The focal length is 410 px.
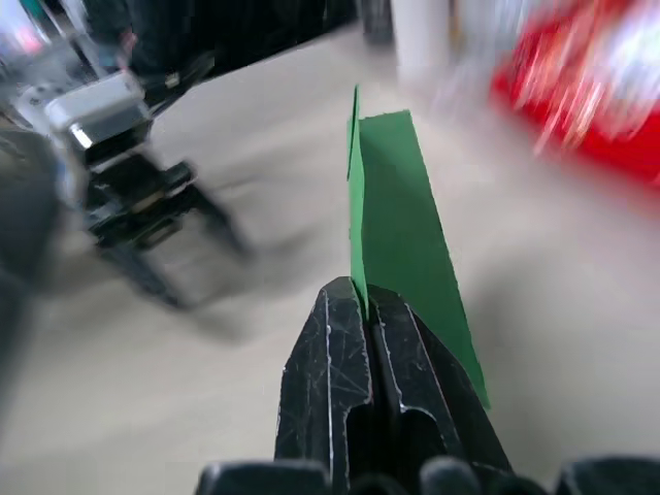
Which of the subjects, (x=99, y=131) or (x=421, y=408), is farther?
(x=99, y=131)

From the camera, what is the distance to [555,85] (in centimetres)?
25.5

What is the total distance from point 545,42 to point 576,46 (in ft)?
0.080

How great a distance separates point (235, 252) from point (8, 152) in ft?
0.552

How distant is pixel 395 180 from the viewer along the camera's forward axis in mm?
138

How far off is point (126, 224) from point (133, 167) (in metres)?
0.034

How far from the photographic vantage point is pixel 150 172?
235mm

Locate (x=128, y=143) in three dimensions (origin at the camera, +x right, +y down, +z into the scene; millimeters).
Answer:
(-110, -55, 219)

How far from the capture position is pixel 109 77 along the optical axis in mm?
205

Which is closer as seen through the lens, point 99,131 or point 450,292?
point 450,292

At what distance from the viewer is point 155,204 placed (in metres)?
0.243

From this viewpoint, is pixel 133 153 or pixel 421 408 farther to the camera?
pixel 133 153

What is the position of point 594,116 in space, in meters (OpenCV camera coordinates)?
(0.157, -0.077, 0.237)

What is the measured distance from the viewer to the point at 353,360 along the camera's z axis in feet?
0.207

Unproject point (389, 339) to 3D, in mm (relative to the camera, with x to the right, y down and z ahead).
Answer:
(10, 16, 68)

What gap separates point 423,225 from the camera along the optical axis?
0.135m

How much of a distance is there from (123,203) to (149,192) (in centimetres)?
1.6

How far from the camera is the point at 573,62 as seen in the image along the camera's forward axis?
24.0 centimetres

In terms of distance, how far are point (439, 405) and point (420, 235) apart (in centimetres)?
7.9

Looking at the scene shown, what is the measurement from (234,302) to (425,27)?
0.315 meters

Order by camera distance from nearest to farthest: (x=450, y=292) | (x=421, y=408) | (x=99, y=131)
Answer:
(x=421, y=408) < (x=450, y=292) < (x=99, y=131)

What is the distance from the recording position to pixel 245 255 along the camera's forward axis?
0.856 feet

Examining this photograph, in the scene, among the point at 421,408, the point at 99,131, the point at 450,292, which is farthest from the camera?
the point at 99,131
